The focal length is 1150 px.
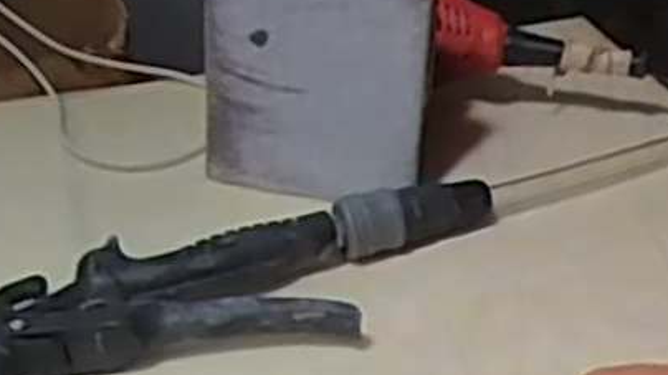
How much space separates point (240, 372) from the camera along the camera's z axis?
45.7cm

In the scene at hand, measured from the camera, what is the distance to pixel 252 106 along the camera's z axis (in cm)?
56.7

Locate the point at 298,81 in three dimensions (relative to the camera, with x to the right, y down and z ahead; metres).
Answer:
(-0.017, -0.051, 0.557)

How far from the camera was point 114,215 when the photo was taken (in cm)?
57.6

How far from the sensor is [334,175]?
1.838ft

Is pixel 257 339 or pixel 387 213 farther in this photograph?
pixel 387 213

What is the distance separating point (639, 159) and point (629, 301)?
111 millimetres

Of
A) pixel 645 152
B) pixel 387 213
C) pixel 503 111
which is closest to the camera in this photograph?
pixel 387 213

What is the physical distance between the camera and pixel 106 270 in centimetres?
48.6

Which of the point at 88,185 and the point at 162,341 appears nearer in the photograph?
the point at 162,341

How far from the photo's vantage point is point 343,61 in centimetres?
54.5

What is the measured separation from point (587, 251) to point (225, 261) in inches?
6.45

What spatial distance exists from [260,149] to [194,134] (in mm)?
70

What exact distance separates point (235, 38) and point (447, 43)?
128mm

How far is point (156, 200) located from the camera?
0.59m

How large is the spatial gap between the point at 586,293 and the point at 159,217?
0.717 feet

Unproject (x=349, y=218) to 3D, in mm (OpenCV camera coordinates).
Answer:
(7, 14, 517)

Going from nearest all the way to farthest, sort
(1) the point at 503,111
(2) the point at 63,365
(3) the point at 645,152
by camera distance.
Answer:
1. (2) the point at 63,365
2. (3) the point at 645,152
3. (1) the point at 503,111

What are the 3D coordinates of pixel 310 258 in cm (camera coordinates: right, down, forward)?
(-1.1, 3.2, 51.4)

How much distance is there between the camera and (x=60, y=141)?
614 millimetres

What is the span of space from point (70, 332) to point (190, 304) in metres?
0.05

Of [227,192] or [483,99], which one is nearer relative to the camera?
[227,192]

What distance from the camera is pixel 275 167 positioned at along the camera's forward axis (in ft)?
1.88
